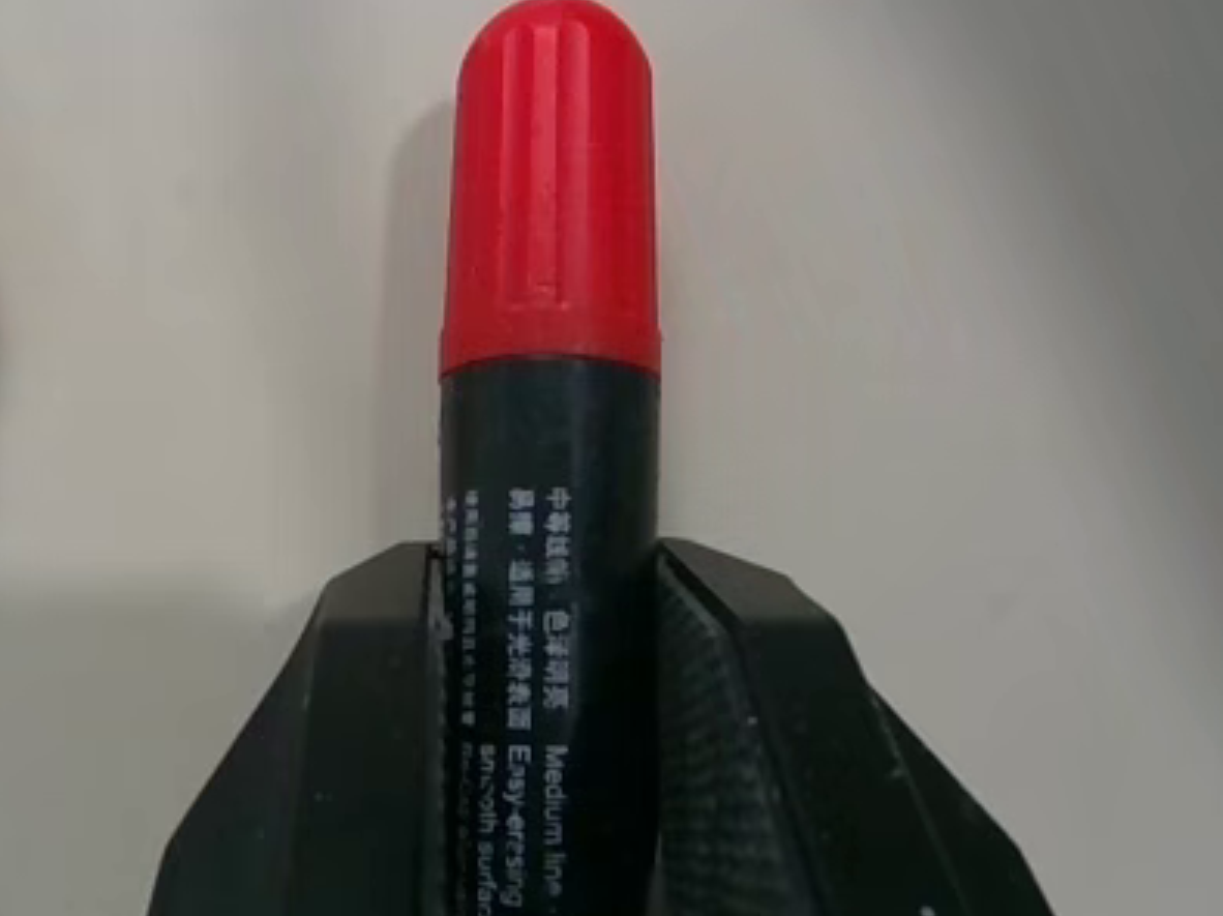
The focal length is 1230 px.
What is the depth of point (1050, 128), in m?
0.109
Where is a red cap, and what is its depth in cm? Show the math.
Pixel: (557, 119)
Endpoints: (455, 186), (653, 183)
Size in the image = sqrt((653 - 455)^2 + (186 - 183)^2) = 198 px
Real size: about 1.6 cm
Depth = focal length * real size / size in the image = 1230 * 1.6 / 198 = 9.9 cm
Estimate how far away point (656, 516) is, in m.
0.096
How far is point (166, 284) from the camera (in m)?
0.114
